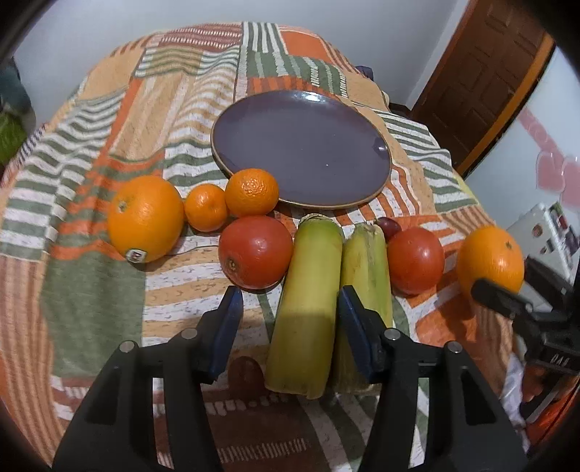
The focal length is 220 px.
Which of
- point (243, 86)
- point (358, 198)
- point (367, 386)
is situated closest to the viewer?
point (367, 386)

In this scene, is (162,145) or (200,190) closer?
(200,190)

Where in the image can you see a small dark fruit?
(247,367)

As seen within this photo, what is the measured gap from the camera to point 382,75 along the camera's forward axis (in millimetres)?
1382

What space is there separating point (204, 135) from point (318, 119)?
0.14 metres

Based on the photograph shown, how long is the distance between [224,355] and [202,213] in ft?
0.32

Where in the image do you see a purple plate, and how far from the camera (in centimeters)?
[301,153], 21.8 centimeters

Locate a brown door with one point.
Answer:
(482, 80)

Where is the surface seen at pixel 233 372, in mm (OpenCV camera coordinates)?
(-33, 80, 108)

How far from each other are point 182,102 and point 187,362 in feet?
1.02

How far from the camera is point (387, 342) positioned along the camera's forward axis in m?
0.07

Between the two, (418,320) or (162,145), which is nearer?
(418,320)

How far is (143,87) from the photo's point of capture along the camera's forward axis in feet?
0.76

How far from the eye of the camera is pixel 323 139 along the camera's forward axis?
0.24m

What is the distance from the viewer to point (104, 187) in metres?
0.16

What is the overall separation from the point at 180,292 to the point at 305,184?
0.13 m

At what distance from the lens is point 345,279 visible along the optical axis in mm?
135

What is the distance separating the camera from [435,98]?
1.43m

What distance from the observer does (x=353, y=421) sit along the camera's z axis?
0.306 ft

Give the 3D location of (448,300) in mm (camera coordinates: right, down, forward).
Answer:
(137, 57, 153)
